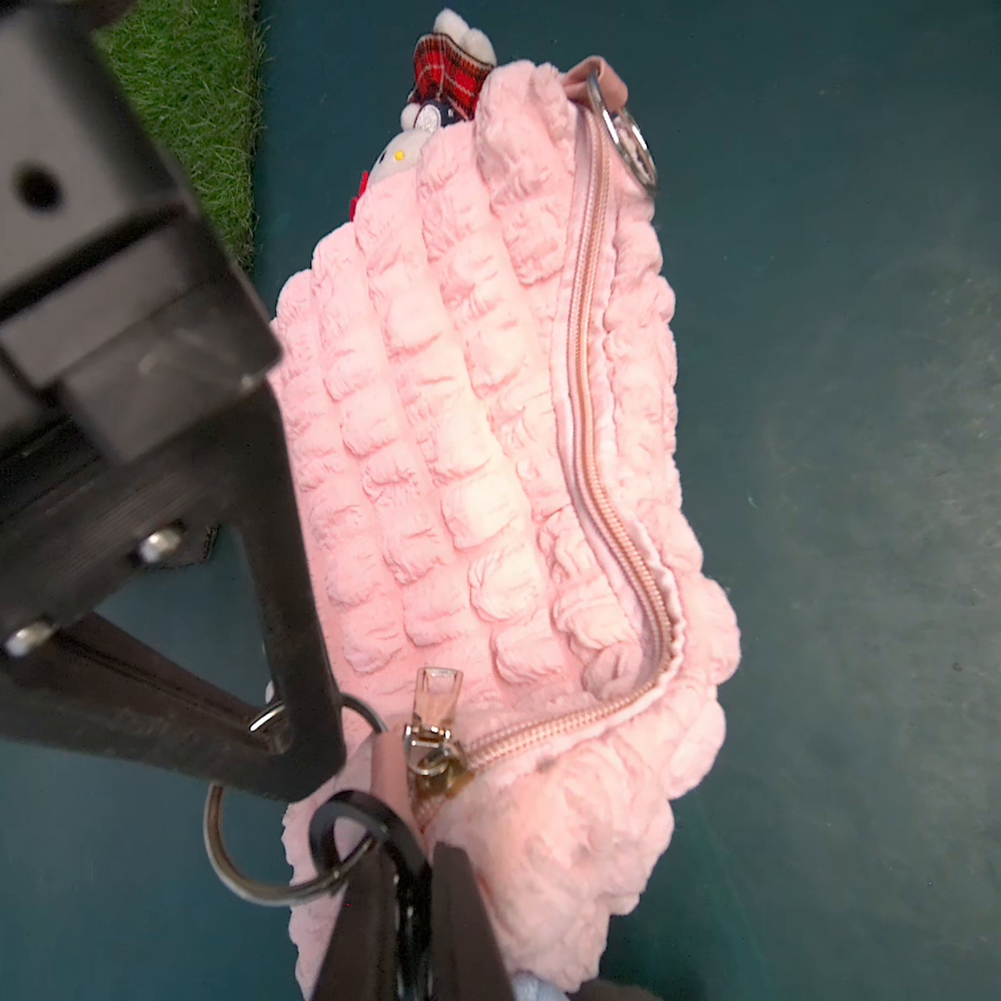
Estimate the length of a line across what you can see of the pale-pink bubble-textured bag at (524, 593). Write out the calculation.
True size ≈ 20.9 cm
Endpoints: (431, 139), (599, 955)
Apparent size = √((599 − 431)² + (955 − 139)²) = 833 px
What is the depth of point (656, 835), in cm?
12.1
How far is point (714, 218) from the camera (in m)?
0.22
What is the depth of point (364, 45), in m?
0.32
